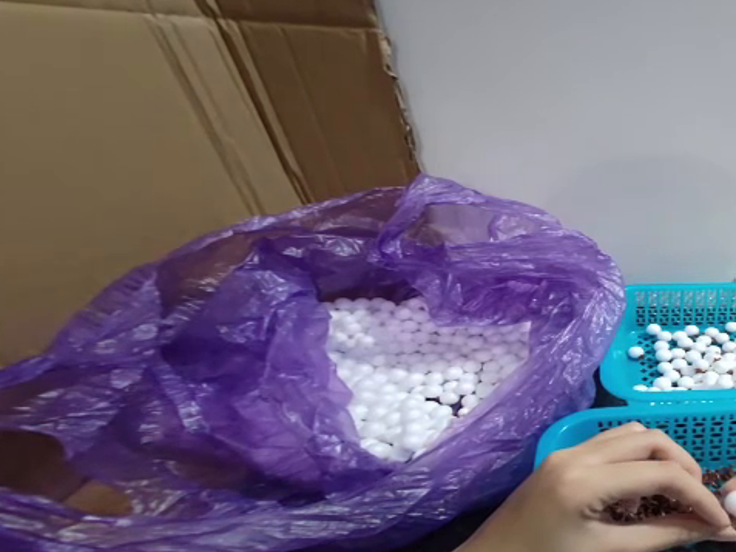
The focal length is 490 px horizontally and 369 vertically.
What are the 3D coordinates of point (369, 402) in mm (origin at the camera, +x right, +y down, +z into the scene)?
(-2, 128, 434)

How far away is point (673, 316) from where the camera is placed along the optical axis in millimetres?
443

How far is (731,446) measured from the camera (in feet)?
0.866

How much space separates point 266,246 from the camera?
1.520 feet

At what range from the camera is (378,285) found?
0.526m

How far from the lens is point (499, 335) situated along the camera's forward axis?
0.473 metres

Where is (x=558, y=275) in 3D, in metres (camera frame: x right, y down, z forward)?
(0.124, -0.002, 0.367)

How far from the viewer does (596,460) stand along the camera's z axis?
0.652 ft

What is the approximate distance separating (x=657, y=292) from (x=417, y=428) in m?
0.273

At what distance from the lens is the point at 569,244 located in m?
0.375

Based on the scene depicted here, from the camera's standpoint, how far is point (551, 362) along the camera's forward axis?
307 millimetres

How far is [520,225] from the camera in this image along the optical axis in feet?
1.560

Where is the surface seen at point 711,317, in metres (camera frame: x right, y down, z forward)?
(0.314, 0.055, 0.428)

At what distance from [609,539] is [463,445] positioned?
12.0 cm
